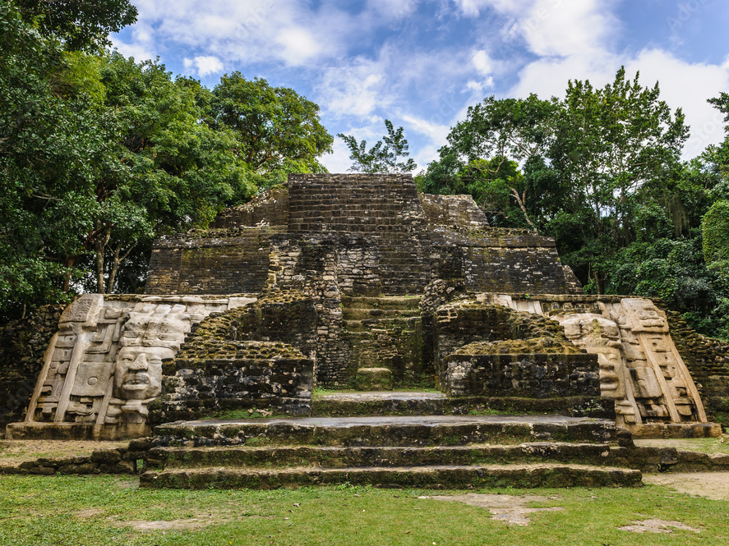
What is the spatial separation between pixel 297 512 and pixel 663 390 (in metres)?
5.92

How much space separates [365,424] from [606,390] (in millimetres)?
3789

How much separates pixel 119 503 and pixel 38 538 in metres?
0.70

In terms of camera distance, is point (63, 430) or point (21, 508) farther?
point (63, 430)

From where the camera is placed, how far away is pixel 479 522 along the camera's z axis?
280cm

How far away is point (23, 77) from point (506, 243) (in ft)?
35.0

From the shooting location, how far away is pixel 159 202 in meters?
13.1

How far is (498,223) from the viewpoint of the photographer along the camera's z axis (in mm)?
22856

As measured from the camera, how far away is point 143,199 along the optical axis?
40.8ft

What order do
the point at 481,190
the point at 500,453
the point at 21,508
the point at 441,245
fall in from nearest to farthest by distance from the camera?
the point at 21,508, the point at 500,453, the point at 441,245, the point at 481,190

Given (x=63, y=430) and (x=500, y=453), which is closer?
(x=500, y=453)

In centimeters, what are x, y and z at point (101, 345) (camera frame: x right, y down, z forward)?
(-392, 108, 704)

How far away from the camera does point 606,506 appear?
124 inches

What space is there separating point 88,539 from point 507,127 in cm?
2342

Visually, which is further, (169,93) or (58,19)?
(169,93)

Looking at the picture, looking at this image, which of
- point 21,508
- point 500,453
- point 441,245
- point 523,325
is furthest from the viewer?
point 441,245

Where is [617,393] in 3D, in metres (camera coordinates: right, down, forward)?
(3.43, 1.64, 6.53)

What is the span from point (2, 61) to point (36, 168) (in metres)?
1.48

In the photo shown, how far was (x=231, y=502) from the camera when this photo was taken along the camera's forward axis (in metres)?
3.26

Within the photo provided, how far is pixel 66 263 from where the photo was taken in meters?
12.4

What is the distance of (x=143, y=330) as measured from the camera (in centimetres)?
686

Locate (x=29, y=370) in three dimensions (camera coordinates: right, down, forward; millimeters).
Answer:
(-5273, 1541, 7423)

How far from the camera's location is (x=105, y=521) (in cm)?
286
